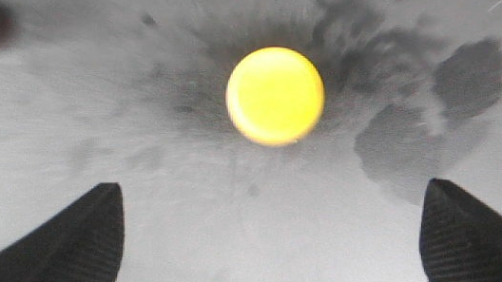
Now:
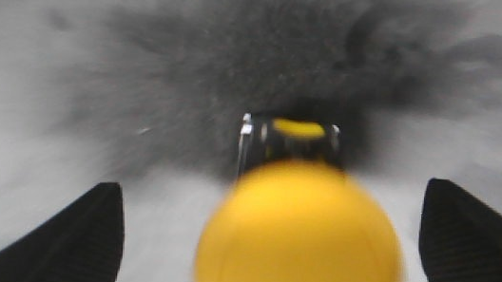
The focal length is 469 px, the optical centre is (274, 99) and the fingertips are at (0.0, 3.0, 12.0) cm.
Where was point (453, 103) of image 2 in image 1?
[376, 69]
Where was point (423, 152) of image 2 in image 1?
[359, 101]
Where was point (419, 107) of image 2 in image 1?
[356, 73]
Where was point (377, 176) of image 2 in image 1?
[331, 117]
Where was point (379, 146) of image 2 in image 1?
[331, 100]
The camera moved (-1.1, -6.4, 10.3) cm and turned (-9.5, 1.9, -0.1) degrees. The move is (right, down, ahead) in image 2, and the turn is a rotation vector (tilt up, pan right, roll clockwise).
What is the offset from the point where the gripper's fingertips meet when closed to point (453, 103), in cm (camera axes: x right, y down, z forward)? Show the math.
Match in image 1: (376, 69)
Lens distortion: small
Without the rotation = (376, 69) rotated by (9.5, -1.9, 0.1) degrees = (362, -10)
Disparity in y = -10 - 103 = -113 px
Pixels from centre = -10 - 99 = -109 px
Depth = (focal length * move down - pixels from centre * move ahead) / disparity = (469 * (-6.4) - (-109) * 10.3) / (-113) = (-3001.6 - (-1122.7)) / (-113) = -1878.9 / (-113) = 16.6 cm
Right of the camera = (x - centre x) * depth / focal length = (453 - 274) * 16.6 / 469 = 6.3 cm
Down from the camera = (y - centre y) * depth / focal length = (103 - 99) * 16.6 / 469 = 0.1 cm
From the fingertips = (right, down, depth) - fingertips = (6.3, 0.1, 16.6) - (0.0, 3.0, 12.0) = (6.3, -2.9, 4.6) cm
Between the fingers? no
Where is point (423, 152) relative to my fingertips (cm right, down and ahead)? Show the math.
Match in image 1: (359, 101)
Lens distortion: small
Without the rotation = (359, 101) rotated by (9.5, -1.9, 0.1) degrees = (344, 23)
Disparity in y = 23 - 152 = -129 px
Pixels from centre = 23 - 99 = -76 px
Depth = (focal length * move down - pixels from centre * move ahead) / disparity = (469 * (-6.4) - (-76) * 10.3) / (-129) = (-3001.6 - (-782.8)) / (-129) = -2218.8 / (-129) = 17.2 cm
Right of the camera = (x - centre x) * depth / focal length = (423 - 274) * 17.2 / 469 = 5.5 cm
Down from the camera = (y - centre y) * depth / focal length = (152 - 99) * 17.2 / 469 = 1.9 cm
From the fingertips = (right, down, depth) - fingertips = (5.5, 1.9, 17.2) - (0.0, 3.0, 12.0) = (5.5, -1.1, 5.2) cm
Between the fingers? no
